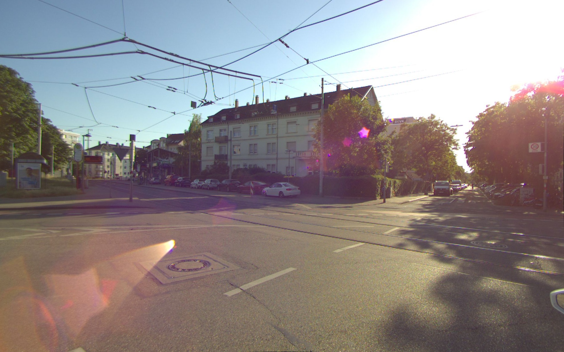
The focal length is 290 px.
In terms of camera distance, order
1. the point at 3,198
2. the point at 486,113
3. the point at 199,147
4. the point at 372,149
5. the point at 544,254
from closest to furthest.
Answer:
the point at 544,254 → the point at 3,198 → the point at 486,113 → the point at 372,149 → the point at 199,147

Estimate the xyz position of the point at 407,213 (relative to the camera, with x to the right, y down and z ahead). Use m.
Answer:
(5.88, 1.63, 13.82)

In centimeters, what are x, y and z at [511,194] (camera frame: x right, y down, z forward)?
(1774, 118, 2260)

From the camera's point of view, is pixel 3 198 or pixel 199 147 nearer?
pixel 3 198

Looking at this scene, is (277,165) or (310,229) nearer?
(310,229)

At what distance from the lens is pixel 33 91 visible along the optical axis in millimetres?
35104

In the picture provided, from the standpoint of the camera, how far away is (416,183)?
143 feet

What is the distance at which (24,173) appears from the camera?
21.5m

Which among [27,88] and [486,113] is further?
[27,88]

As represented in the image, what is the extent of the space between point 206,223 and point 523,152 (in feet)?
81.1

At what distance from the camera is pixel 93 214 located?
35.8ft

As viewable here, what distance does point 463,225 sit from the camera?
33.8 feet

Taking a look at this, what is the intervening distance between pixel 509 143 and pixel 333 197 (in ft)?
45.1

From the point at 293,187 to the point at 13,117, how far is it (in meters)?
32.9

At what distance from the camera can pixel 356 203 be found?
20.6 metres

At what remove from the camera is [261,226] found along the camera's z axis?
9.42m

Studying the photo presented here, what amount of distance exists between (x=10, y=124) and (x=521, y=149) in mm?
50257

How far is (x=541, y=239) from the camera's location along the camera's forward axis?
26.6ft

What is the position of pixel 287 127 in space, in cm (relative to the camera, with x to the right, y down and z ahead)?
(67, -893, 5267)

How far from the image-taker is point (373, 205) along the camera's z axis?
18.3m

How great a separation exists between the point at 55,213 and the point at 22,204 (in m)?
4.63

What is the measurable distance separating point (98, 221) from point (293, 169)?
137 feet

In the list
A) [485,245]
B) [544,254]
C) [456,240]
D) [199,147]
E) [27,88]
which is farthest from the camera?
[199,147]
